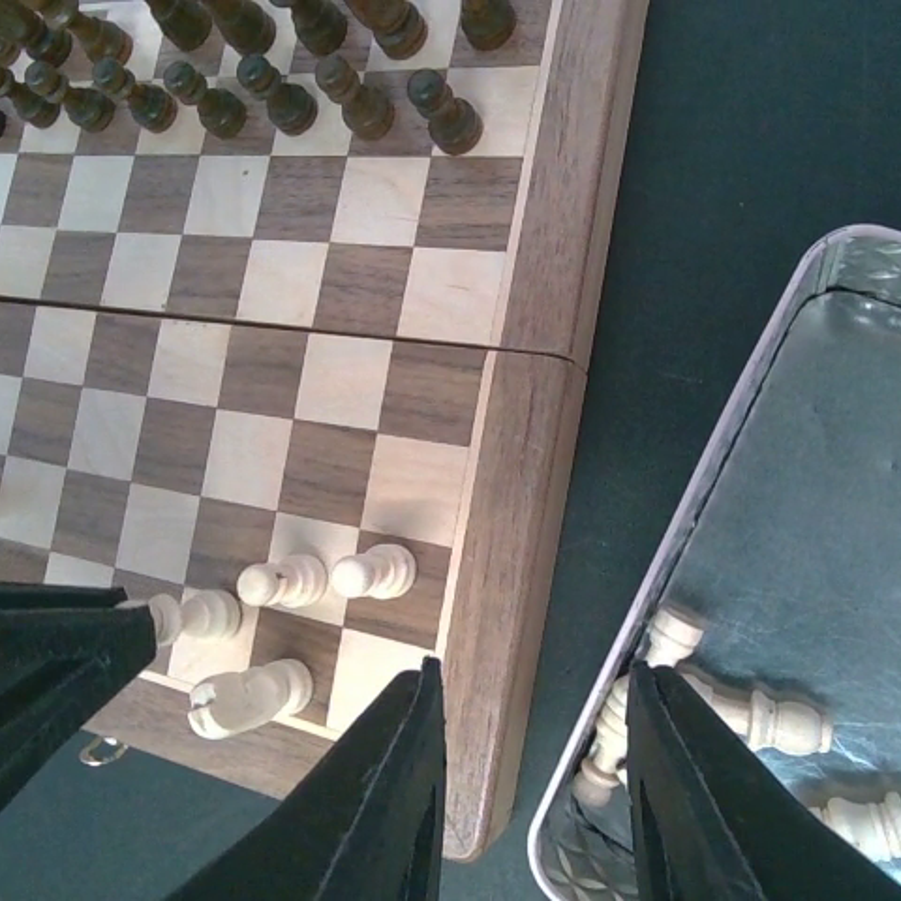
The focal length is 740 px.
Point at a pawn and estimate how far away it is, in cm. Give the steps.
Pixel: (457, 126)
Edges: (414, 76), (472, 148)
Apparent size = sqrt((472 - 414)**2 + (148 - 76)**2) = 92 px
True size ~ 2.7 cm
Distance = focal length * true size / apparent size = 740 * 2.7 / 92 = 21.7 cm
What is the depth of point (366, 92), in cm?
22.2
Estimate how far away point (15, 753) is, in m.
0.169
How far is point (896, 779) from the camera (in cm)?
18.8
